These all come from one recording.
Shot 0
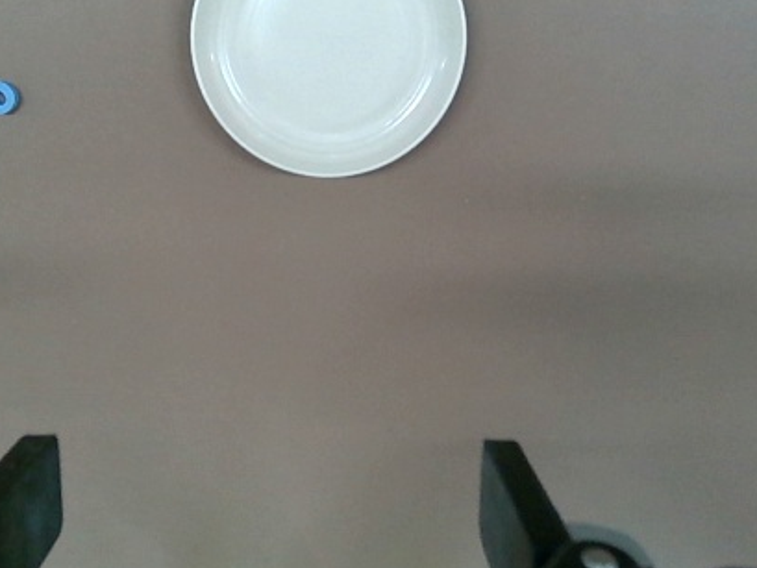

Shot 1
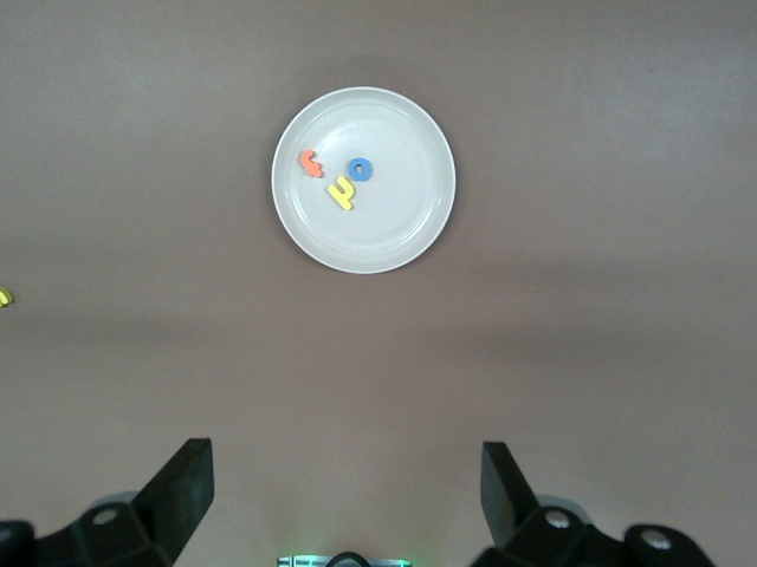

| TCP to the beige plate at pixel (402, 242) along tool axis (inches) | 14.6 |
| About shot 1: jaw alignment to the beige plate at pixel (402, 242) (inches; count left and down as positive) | -1.5, -2.6 |
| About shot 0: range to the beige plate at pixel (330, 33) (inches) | 21.0 |
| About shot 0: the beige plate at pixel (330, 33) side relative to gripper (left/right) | right |
